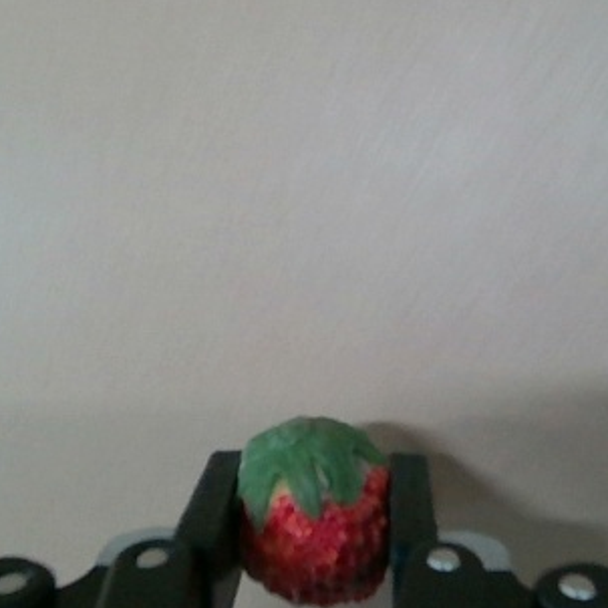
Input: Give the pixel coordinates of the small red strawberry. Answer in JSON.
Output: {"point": [311, 536]}
